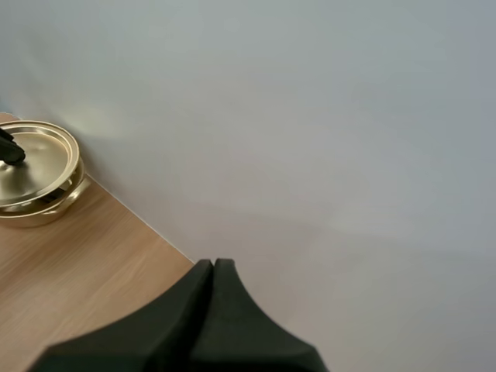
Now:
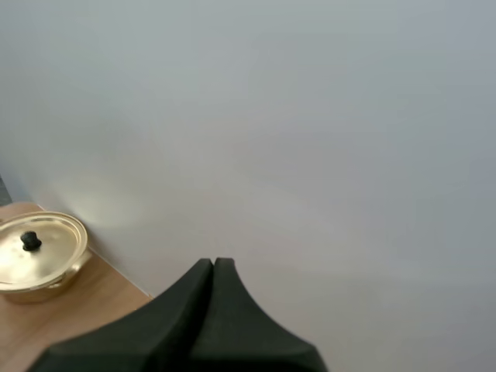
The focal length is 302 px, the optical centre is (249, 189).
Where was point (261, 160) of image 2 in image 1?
[331, 100]
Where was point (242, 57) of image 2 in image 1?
out of view
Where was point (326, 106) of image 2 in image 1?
[456, 38]
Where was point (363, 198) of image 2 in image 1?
[458, 164]
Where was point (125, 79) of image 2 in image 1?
out of view
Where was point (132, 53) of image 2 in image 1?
out of view
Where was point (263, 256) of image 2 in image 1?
[302, 209]
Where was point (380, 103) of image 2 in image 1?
out of view
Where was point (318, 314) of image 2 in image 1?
[351, 271]
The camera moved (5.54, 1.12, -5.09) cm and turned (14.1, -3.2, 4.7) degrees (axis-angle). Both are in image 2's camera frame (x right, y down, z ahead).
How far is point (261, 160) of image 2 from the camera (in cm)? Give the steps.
In image 1: (331, 100)
Lens distortion: small
Corrected for the turn = (331, 100) rotated by (-14.1, 3.2, -4.7) degrees = (341, 169)
Shift in x = 341 - 261 = 80 px
Pixels from centre = 341 - 249 = 92 px
Depth = (focal length · move right - pixels from centre · move ahead) / shift = (302 · 5.54 - 92 · (-5.09)) / 80 = (1673.08 - (-468.28)) / 80 = 2141.36 / 80 = 26.8 cm
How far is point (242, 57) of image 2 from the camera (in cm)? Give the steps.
In image 1: out of view, so can't triangulate
Estimated depth ≈ 22.9 cm
